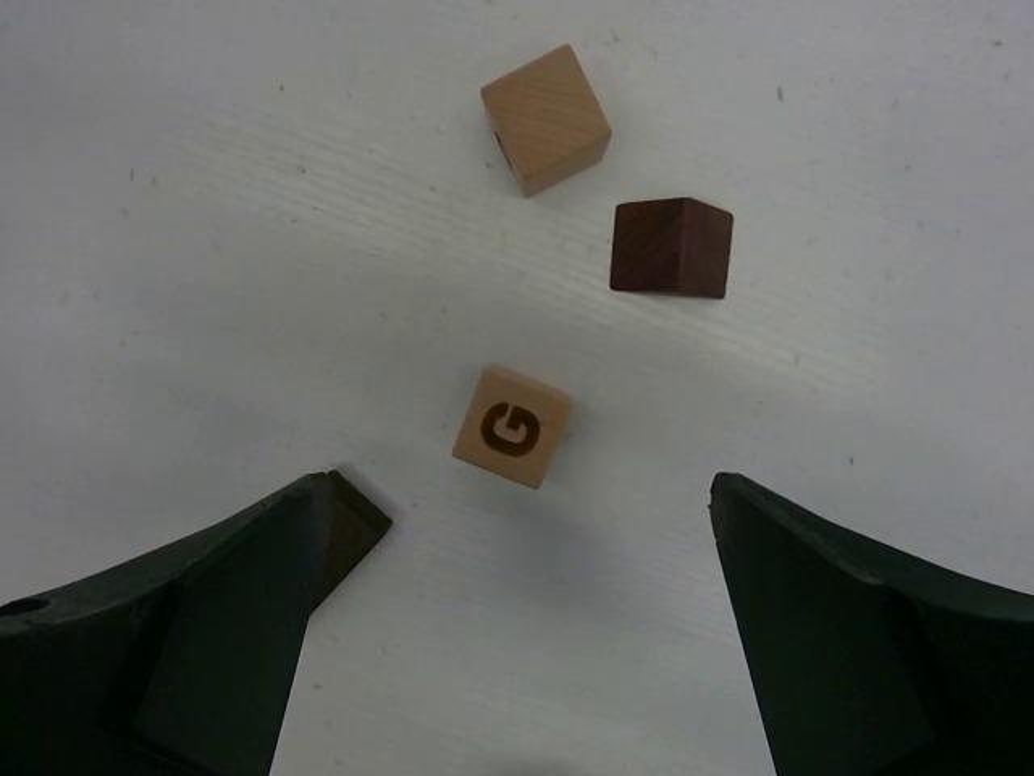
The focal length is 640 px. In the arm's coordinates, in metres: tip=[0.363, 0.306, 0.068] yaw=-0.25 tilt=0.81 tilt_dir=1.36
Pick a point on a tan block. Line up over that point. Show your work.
Tan block: at (514, 424)
Going straight down, the gripper lands at: (531, 445)
Gap right in the picture ≈ -0.005 m
Gap up in the picture ≈ 0.006 m
Picture right, in the arm's axes = (cos(yaw), sin(yaw)) = (cos(-0.25), sin(-0.25)) = (0.969, -0.247)
Picture up, in the arm's axes = (-sin(yaw), cos(yaw)) = (0.247, 0.969)
Move = gap right × picture right + gap up × picture up = -0.005 × (0.969, -0.247) + 0.006 × (0.247, 0.969) = (-0.003, 0.007) m
New position = tip + move = (0.363, 0.306) + (-0.003, 0.007) = (0.360, 0.313) m
Length of the move = √((-0.003)² + 0.007²) = 0.008 m
Lined up already (within 0.02 m)? 0.008 < 0.02, so yes
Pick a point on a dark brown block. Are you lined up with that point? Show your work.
Dark brown block: at (672, 243)
Going straight down, the gripper lands at: (531, 445)
Gap right in the picture ≈ 0.045 m
Gap up in the picture ≈ 0.063 m
Picture right, in the arm's axes = (cos(yaw), sin(yaw)) = (cos(-0.25), sin(-0.25)) = (0.969, -0.247)
Picture up, in the arm's axes = (-sin(yaw), cos(yaw)) = (0.247, 0.969)
Move = gap right × picture right + gap up × picture up = 0.045 × (0.969, -0.247) + 0.063 × (0.247, 0.969) = (0.059, 0.050) m
New position = tip + move = (0.363, 0.306) + (0.059, 0.050) = (0.422, 0.356) m
Length of the move = √(0.059² + 0.050²) = 0.077 m
Lined up (within 0.02 m)? 0.077 ≥ 0.02, so no
